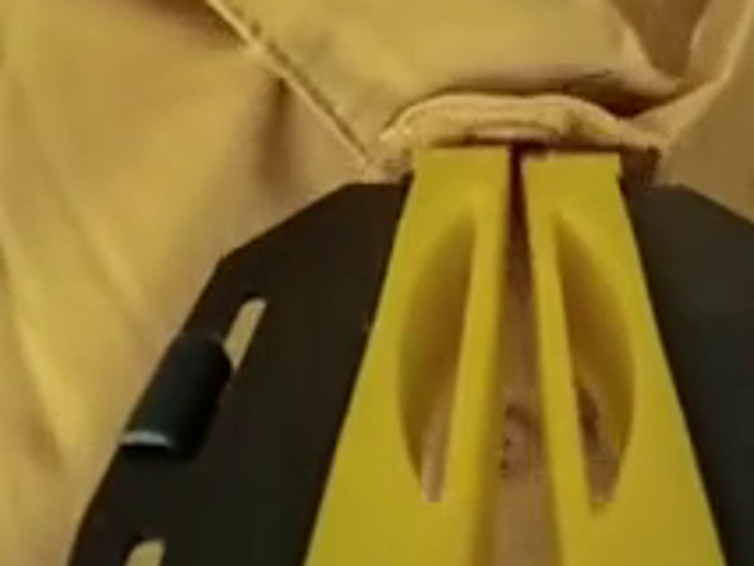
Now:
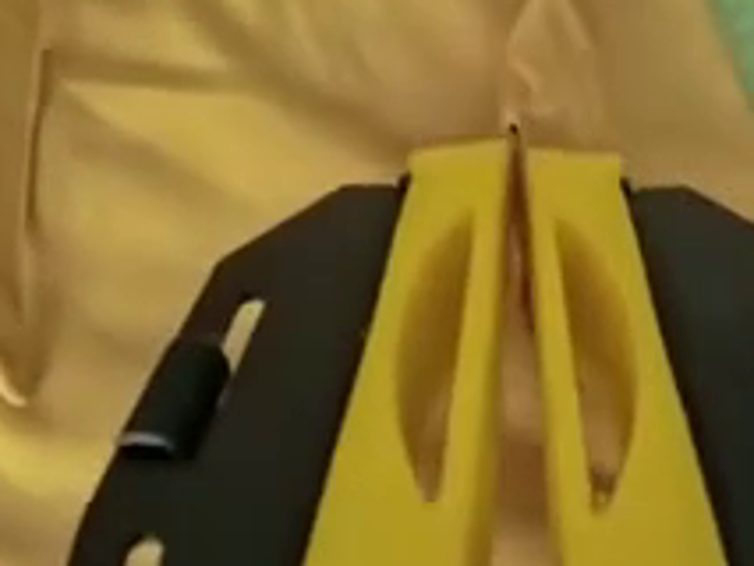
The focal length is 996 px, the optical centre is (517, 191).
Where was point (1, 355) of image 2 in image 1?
hidden
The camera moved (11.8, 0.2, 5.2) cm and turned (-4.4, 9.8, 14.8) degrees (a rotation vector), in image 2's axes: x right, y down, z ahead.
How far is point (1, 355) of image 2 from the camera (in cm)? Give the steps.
In image 1: hidden, so can't triangulate
Depth ≈ 17.0 cm
